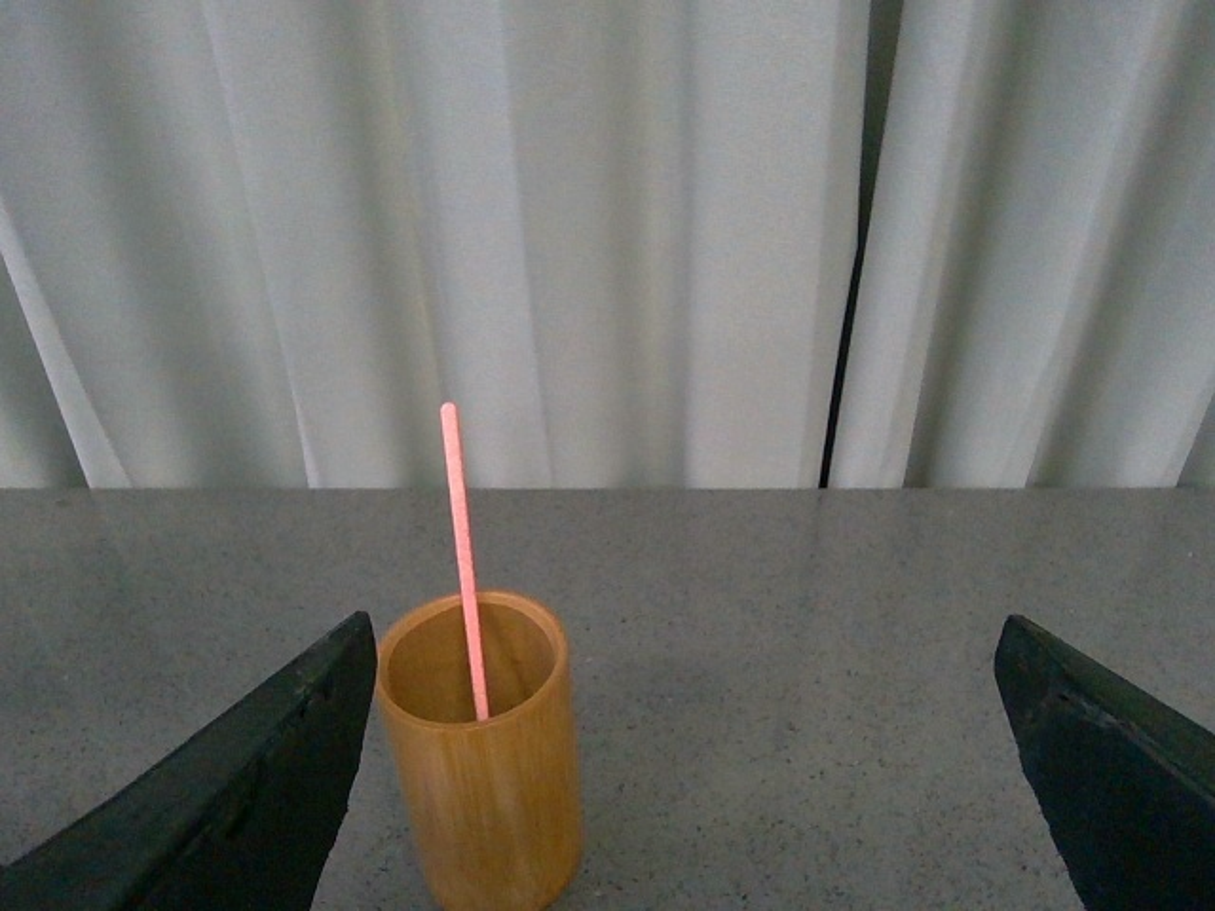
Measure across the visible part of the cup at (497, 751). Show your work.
True span: about 7.0 cm
Edge pixels: (395, 760), (573, 745)
Span in pixels = sqrt((573 - 395)^2 + (760 - 745)^2) = 179 px
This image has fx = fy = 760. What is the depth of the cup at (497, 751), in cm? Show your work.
Depth = focal length * true span / span in pixels = 760 * 7.0 / 179 = 29.7 cm
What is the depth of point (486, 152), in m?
0.522
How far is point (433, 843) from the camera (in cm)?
30.8
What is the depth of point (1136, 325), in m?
0.600
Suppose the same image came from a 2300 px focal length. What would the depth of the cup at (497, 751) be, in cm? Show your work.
Depth = focal length * true span / span in pixels = 2300 * 7.0 / 179 = 89.9 cm
